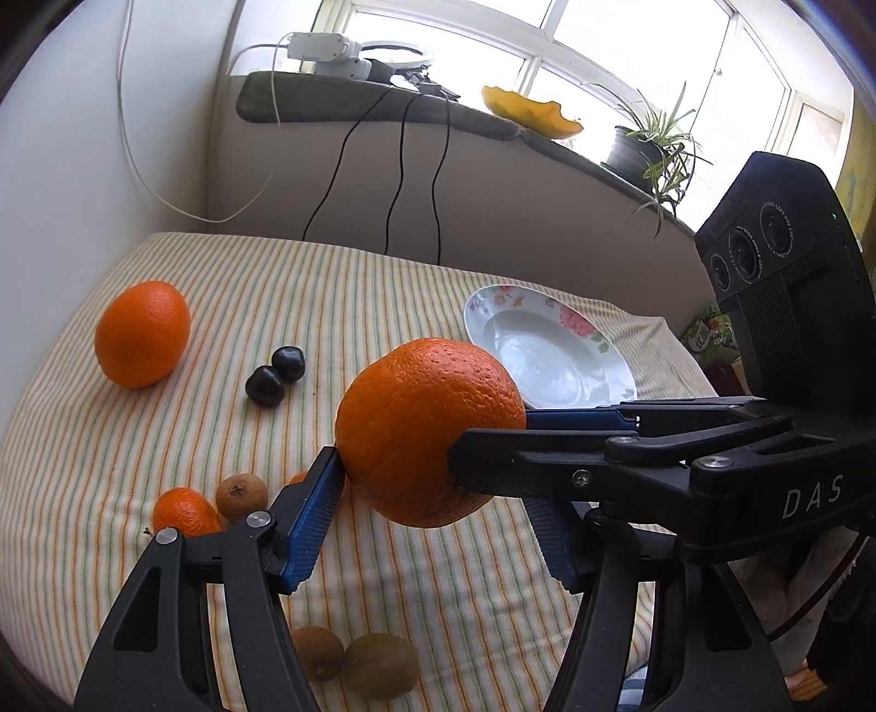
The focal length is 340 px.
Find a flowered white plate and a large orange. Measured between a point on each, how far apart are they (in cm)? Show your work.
Flowered white plate: at (561, 362), depth ≈ 31.5 cm
Large orange: at (405, 409), depth ≈ 9.8 cm
Offset across the image ≈ 13.7 cm
Depth offset = 31.5 - 9.8 = 21.7 cm
Straight-line distance = √(offset across the image² + depth offset²) = √(13.7² + 21.7²) = 25.7 cm
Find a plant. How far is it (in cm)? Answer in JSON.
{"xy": [670, 176], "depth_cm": 38.5}
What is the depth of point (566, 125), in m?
0.411
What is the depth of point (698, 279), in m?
0.647
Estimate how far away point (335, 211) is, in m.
0.460
